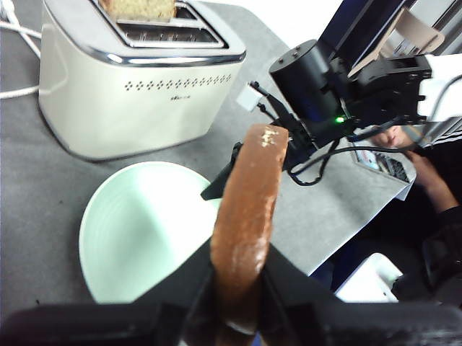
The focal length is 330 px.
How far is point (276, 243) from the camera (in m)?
0.509
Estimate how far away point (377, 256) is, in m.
0.602
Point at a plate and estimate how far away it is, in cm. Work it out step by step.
Pixel: (146, 220)
Endpoints: (81, 268), (204, 178)
Size in the image = sqrt((204 - 81)**2 + (268 - 178)**2) = 152 px
Actual size ~ 18.7 cm
Distance from the camera = focal length * actual size / size in the image = 330 * 18.7 / 152 = 40.6 cm
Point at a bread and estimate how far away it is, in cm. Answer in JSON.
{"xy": [240, 245], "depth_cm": 9.0}
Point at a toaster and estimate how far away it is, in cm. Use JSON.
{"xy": [128, 88], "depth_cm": 36.8}
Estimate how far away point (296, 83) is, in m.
0.338
